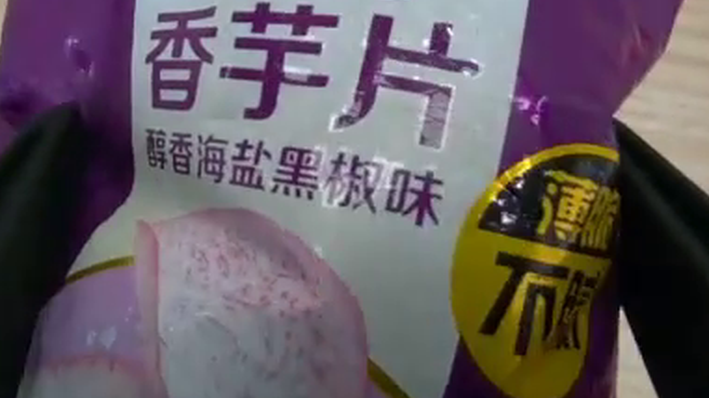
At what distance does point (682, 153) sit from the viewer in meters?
0.188

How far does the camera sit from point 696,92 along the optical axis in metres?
0.191

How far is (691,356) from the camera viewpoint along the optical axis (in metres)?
0.091

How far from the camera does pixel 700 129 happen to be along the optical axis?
0.190 m

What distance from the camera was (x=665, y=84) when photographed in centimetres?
19.0

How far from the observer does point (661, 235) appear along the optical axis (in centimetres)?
9.4

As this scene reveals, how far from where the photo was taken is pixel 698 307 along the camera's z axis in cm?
8.9
